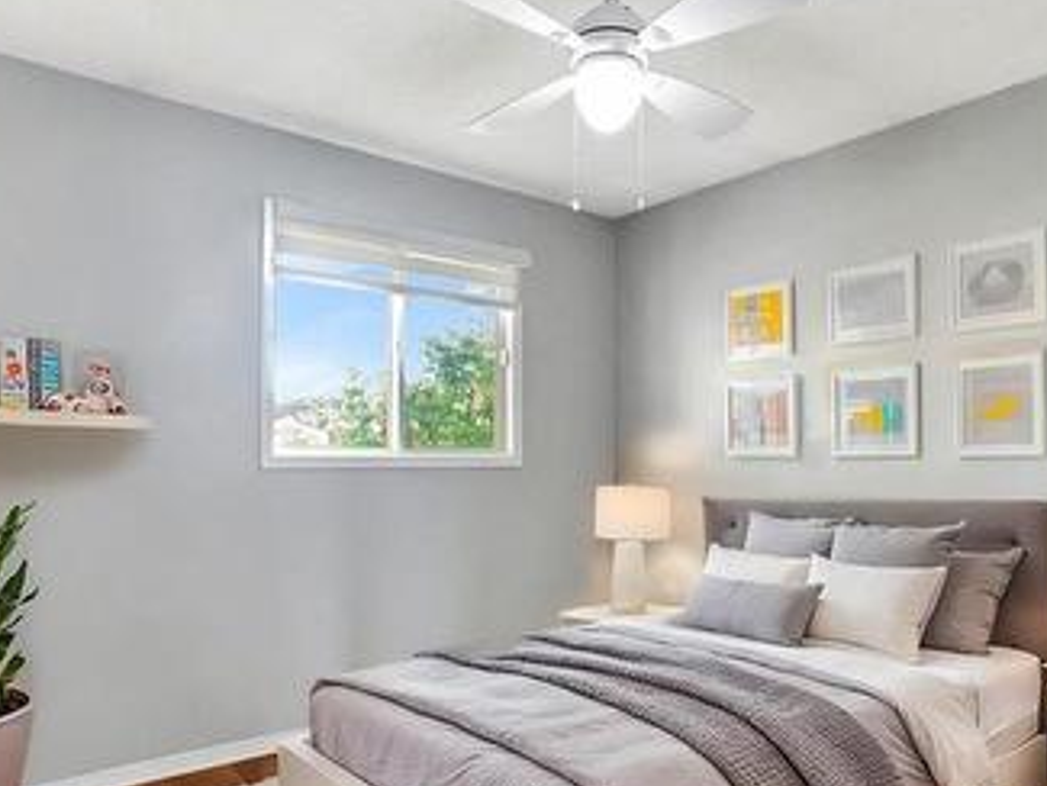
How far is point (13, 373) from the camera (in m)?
2.777
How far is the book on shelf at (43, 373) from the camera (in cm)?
284.6
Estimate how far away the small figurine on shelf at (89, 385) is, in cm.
299.8
